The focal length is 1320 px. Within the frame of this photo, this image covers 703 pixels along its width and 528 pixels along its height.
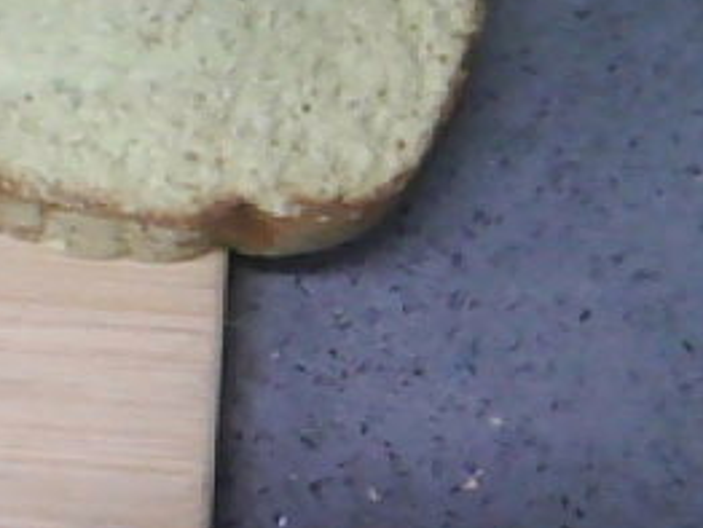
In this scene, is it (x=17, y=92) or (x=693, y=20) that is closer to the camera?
(x=17, y=92)

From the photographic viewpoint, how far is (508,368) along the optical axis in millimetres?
266

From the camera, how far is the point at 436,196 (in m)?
0.278

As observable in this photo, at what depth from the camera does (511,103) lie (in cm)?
28.8

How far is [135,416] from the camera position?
0.770ft

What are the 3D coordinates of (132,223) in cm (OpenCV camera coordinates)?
(-3.9, -0.7, 23.5)

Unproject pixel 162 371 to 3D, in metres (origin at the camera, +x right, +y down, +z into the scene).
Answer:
(-0.034, 0.019, 0.239)

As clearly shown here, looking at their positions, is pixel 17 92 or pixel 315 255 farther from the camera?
pixel 315 255

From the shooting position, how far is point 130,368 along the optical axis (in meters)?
0.238

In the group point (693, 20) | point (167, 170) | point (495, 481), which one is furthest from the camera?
point (693, 20)

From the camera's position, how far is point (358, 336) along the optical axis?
0.866 feet

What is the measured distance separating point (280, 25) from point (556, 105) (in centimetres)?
6.9

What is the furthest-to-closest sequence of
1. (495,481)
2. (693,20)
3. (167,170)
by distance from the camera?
1. (693,20)
2. (495,481)
3. (167,170)

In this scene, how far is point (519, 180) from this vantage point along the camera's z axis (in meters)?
0.281

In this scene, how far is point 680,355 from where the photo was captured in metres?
0.272

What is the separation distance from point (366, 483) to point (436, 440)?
0.016m

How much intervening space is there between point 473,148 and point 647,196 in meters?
0.036

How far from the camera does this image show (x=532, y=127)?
0.286 meters

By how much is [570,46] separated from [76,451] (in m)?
0.138

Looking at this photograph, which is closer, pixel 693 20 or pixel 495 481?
pixel 495 481

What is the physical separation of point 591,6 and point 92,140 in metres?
0.119

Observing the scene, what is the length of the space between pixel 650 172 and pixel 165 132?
105 millimetres

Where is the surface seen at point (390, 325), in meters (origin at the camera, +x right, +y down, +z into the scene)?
(0.008, 0.012, 0.266)
